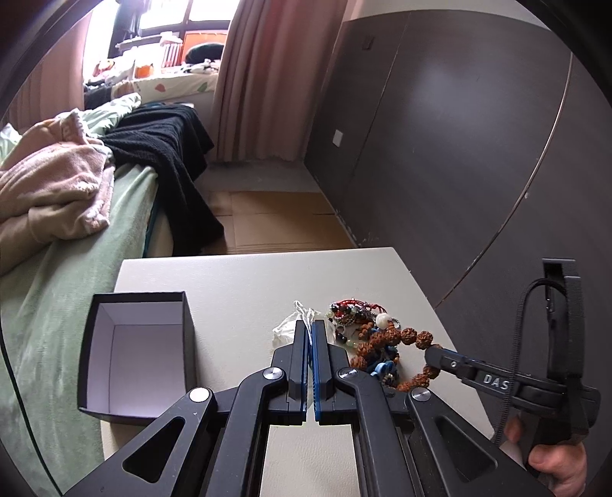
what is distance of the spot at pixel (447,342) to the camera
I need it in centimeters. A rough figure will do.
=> 28
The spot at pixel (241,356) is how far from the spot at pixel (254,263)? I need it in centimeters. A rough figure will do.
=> 13
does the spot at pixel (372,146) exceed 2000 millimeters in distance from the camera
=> no
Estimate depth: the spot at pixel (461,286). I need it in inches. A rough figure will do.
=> 23
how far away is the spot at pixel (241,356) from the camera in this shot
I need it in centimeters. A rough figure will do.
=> 22
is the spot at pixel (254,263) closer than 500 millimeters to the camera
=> yes
